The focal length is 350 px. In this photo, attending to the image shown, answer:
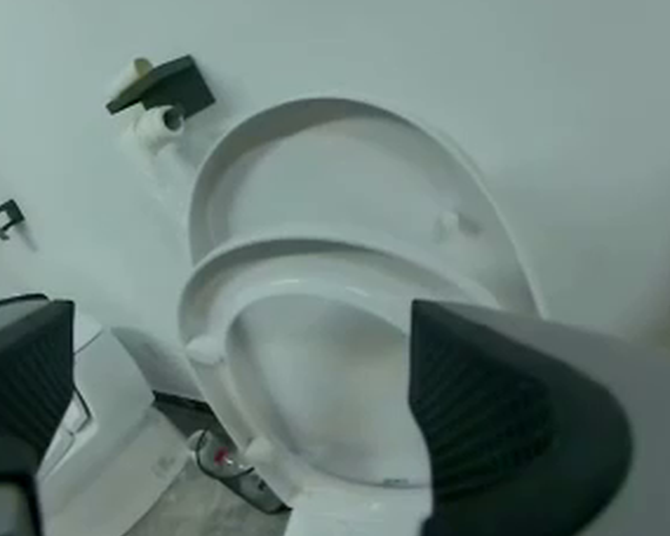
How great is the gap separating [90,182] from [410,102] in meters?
0.815

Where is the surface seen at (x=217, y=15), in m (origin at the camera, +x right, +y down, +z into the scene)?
(-0.169, -0.387, 0.433)

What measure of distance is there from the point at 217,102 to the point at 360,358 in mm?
455

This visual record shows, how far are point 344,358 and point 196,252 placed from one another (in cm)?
22.3

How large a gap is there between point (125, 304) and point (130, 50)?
2.860 feet

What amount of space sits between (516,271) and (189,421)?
1.398m

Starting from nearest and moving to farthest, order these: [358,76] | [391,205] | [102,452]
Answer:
[391,205]
[358,76]
[102,452]

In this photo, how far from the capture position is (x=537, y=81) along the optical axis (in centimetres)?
41.6

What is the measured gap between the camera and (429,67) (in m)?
0.435

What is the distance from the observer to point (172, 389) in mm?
1394

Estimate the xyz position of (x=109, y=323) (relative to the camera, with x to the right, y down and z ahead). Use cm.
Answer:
(-84.1, 26.9, 125.0)

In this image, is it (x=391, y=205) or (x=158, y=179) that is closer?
(x=391, y=205)

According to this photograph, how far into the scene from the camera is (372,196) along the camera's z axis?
359 mm

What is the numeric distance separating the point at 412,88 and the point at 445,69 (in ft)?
0.170

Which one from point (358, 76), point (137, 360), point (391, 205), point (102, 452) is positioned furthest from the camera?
point (137, 360)

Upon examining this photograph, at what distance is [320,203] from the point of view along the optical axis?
37.9 centimetres

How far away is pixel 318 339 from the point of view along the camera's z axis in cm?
46.8

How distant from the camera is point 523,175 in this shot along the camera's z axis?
0.506 m

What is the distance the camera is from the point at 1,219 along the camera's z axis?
106.1 cm

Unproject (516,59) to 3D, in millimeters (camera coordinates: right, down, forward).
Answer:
(251, -242, 404)

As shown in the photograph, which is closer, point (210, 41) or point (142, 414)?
point (210, 41)

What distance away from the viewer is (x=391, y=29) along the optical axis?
1.340 ft

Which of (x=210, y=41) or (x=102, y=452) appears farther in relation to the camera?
(x=102, y=452)
